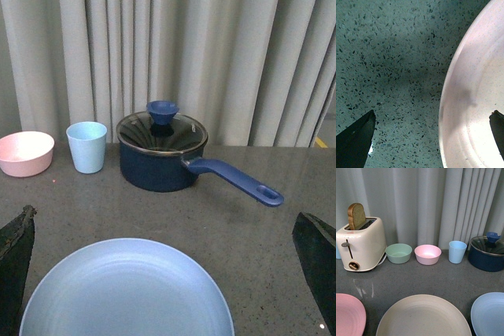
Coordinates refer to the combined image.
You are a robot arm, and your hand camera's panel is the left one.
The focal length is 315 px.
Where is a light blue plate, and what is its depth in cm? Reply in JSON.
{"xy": [127, 292], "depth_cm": 38.9}
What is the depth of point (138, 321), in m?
0.357
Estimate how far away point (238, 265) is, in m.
0.437
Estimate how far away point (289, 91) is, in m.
0.683
